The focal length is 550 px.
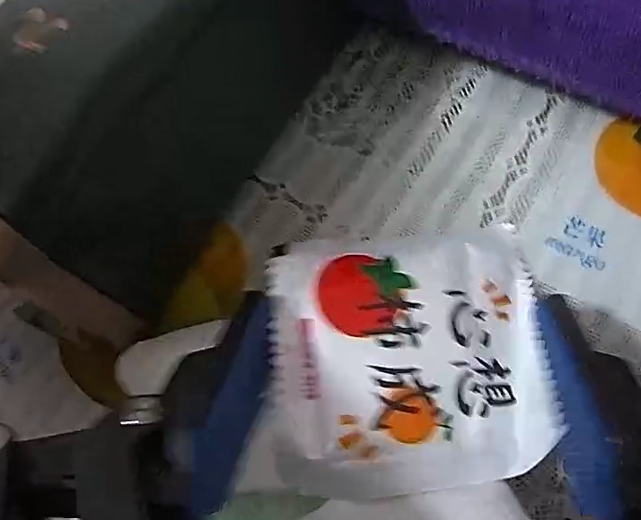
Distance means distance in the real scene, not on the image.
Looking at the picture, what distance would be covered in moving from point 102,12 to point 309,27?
58mm

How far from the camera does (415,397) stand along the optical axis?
0.363 feet

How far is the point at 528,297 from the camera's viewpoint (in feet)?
0.39

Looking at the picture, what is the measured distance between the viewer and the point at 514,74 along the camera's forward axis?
0.15 metres

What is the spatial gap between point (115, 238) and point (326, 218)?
0.189 ft

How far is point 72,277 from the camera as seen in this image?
0.356 ft

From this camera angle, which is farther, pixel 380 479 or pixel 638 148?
pixel 638 148

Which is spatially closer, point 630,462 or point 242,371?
point 630,462

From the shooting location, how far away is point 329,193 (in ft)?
0.50

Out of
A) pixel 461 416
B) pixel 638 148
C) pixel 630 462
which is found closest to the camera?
pixel 630 462

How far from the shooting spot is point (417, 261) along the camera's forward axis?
0.12 meters

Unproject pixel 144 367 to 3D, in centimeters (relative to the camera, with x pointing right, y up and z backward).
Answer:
(-4.3, -2.7, -12.8)

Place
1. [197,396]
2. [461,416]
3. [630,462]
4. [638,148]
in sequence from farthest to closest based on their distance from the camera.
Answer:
[638,148] → [461,416] → [197,396] → [630,462]

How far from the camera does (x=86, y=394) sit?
14.4 centimetres

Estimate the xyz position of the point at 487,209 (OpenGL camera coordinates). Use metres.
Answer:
(0.043, 0.013, -0.139)

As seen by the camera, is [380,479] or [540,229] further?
[540,229]

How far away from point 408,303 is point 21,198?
8.3 cm

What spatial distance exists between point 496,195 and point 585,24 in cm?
5.0

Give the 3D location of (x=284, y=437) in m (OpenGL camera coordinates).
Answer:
(-0.008, -0.037, -0.111)

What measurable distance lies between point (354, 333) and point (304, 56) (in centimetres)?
8.0

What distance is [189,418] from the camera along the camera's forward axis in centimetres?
8.2

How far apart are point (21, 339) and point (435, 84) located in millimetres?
151

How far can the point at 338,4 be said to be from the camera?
14.7cm
